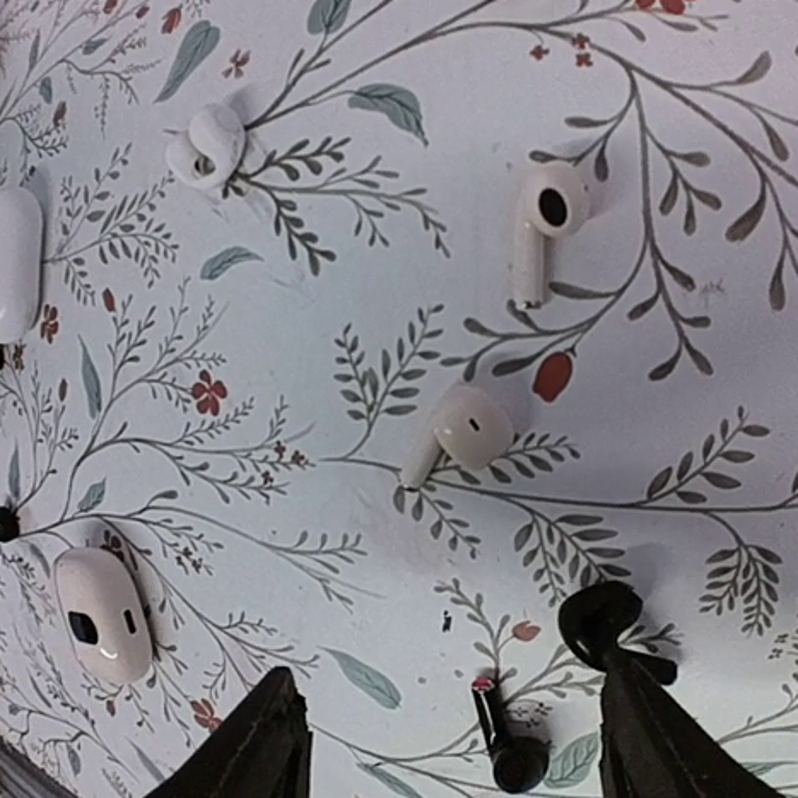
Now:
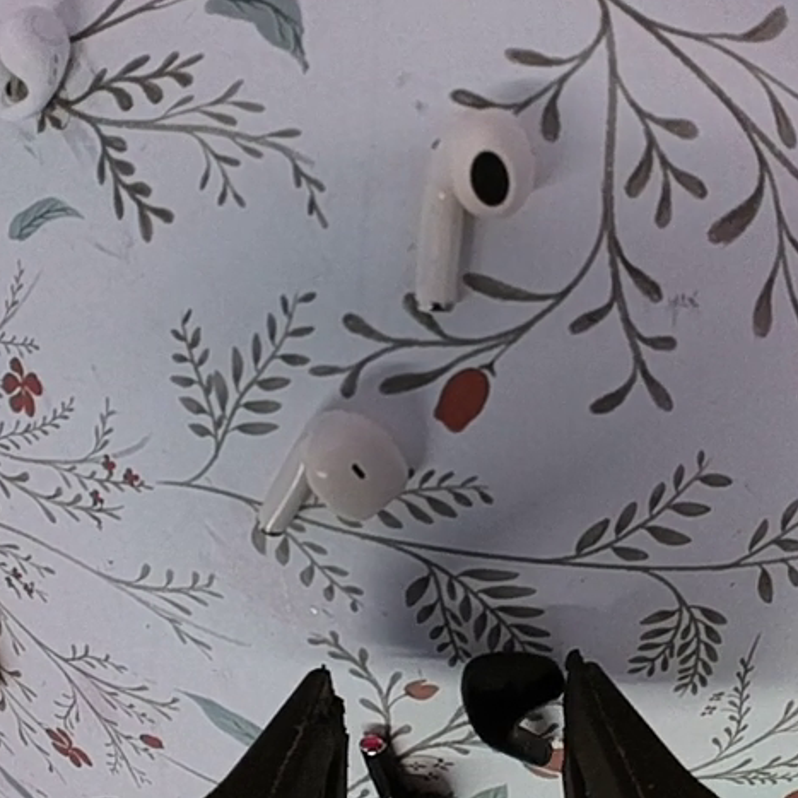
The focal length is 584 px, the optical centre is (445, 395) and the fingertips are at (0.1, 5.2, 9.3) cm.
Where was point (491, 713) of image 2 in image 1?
[590, 631]
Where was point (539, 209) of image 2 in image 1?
[598, 231]
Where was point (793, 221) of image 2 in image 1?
[793, 216]
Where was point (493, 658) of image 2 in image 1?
[586, 592]
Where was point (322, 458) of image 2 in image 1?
[447, 417]
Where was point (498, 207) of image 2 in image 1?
[561, 227]
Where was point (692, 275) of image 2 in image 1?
[717, 268]
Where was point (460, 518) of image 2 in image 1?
[555, 472]
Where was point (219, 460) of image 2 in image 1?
[370, 437]
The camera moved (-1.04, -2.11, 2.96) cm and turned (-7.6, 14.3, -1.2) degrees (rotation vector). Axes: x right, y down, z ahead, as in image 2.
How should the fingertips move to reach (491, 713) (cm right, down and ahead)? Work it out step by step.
Same point in image 1: (590, 631)
Lens distortion: too large to triangulate
Depth by eye ≈ 9.7 cm
Right of the camera ≈ 0.9 cm
Down from the camera ≈ 5.9 cm
Offset = (right, down, depth) - fingertips = (0.9, 5.9, 9.7) - (0.1, 5.2, 9.3) = (0.8, 0.7, 0.4) cm
Between the fingers? yes
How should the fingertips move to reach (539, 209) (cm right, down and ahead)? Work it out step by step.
Same point in image 1: (598, 231)
Lens distortion: too large to triangulate
Depth by eye ≈ 8.6 cm
Right of the camera = (x - centre x) * depth / focal length = (539 - 445) * 8.6 / 584 = 1.4 cm
Down from the camera = (y - centre y) * depth / focal length = (209 - 395) * 8.6 / 584 = -2.7 cm
Offset = (right, down, depth) - fingertips = (1.4, -2.7, 8.6) - (0.1, 5.2, 9.3) = (1.3, -7.9, -0.7) cm
Between the fingers? no
